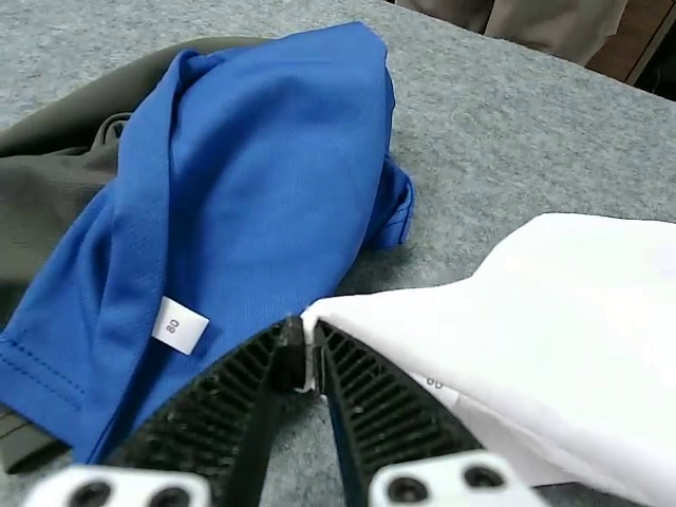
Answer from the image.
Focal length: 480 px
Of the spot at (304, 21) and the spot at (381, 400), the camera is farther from the spot at (304, 21).
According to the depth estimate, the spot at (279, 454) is 6.9 inches from the camera.
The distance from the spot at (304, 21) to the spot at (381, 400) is 14.2 inches.
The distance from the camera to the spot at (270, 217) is 7.2 inches.
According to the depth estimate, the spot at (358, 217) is 7.1 inches from the camera.
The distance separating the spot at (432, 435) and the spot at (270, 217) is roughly 4.5 inches.
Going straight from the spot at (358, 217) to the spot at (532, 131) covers 7.0 inches.
